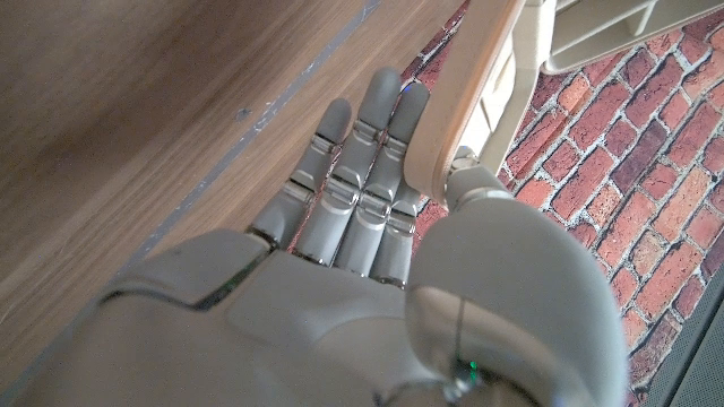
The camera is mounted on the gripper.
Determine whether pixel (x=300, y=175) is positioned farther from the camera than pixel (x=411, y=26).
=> no
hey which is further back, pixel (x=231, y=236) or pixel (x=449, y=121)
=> pixel (x=449, y=121)
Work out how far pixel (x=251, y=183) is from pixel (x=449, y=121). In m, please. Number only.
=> 0.309
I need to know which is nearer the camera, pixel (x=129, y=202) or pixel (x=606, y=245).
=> pixel (x=129, y=202)
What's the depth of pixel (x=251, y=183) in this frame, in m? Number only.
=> 0.343
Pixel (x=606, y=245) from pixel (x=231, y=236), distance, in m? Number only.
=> 0.750
